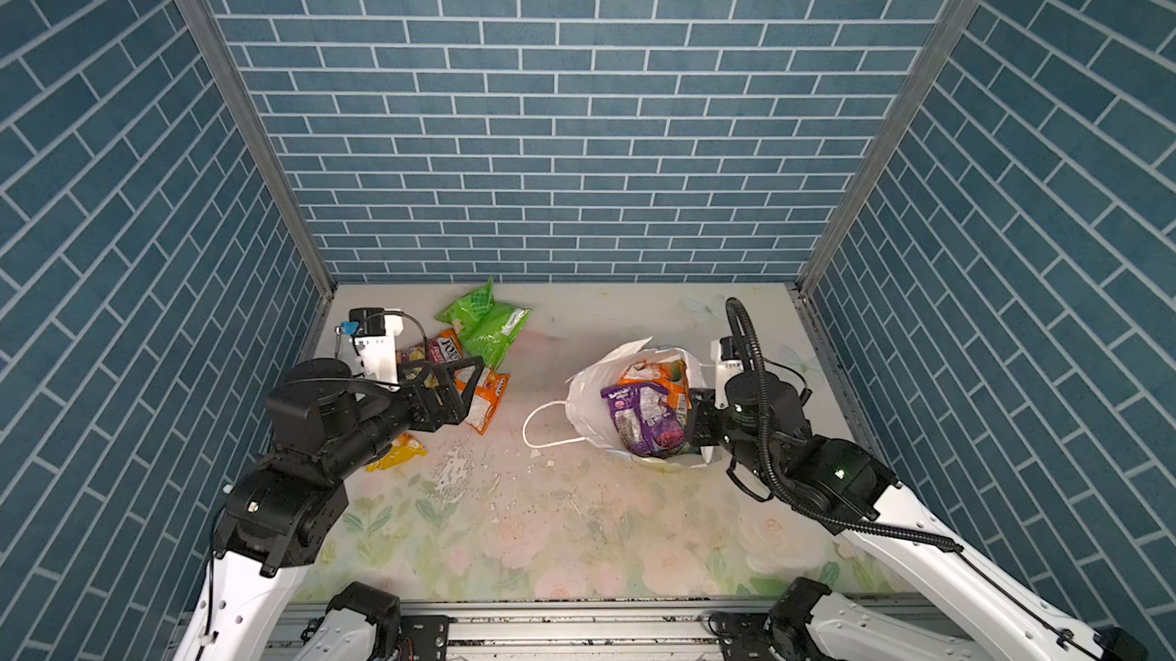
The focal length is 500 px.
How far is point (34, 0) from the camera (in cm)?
55.7
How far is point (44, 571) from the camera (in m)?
0.562
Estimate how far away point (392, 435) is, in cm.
53.1
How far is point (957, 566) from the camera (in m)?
0.437
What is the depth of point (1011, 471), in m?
0.718
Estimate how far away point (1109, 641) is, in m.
0.402
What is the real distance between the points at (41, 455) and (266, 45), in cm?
69.9
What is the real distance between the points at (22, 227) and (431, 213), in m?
0.676
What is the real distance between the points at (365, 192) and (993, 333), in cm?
114.9
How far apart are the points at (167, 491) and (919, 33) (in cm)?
140.4
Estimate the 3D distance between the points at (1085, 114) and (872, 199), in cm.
41.6
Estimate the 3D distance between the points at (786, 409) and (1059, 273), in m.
0.471
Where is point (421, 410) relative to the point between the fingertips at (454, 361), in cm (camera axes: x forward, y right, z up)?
-9.7, -1.6, -4.6
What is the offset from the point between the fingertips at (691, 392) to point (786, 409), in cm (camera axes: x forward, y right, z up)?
-23.4, 3.1, 1.2
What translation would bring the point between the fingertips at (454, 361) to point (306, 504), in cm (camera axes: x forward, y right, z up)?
-21.2, -8.4, -10.7
